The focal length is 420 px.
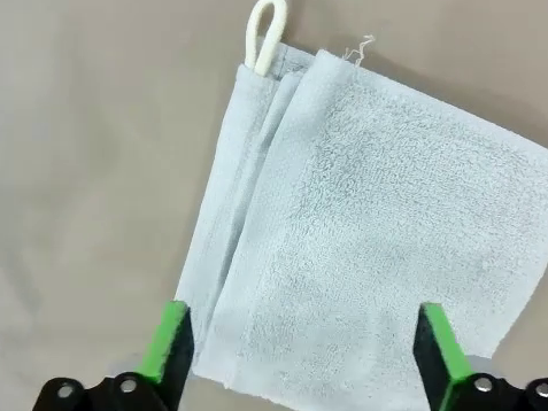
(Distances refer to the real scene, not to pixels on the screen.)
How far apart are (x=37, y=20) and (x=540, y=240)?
31.3 centimetres

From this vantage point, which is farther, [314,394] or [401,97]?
[314,394]

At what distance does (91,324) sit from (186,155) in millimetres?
147

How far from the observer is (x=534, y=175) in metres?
0.18

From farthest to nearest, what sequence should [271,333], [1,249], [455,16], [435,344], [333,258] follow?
1. [1,249]
2. [271,333]
3. [333,258]
4. [455,16]
5. [435,344]

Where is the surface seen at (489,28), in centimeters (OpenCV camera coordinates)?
(10.1, -8.3, 16.4)

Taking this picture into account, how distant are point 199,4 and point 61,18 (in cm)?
8.7

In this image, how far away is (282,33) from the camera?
18.3 centimetres

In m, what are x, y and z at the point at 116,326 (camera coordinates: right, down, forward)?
(-0.107, 0.082, 0.261)

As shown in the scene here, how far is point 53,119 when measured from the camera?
220 millimetres

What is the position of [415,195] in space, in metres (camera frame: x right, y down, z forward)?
(0.069, -0.004, 0.196)

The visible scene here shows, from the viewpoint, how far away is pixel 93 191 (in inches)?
9.03

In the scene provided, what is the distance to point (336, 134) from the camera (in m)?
0.19

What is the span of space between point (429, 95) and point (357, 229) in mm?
75

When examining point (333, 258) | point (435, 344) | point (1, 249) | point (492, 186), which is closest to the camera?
point (435, 344)

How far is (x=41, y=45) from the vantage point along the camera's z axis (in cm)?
20.6

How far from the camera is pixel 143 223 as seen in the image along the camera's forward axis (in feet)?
0.76

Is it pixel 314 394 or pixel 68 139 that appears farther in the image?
pixel 314 394

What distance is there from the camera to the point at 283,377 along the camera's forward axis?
0.25m

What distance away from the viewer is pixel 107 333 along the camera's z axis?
26.5cm

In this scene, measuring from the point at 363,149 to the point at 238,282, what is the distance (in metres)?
0.10

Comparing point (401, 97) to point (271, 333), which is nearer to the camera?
point (401, 97)

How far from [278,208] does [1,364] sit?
317 mm
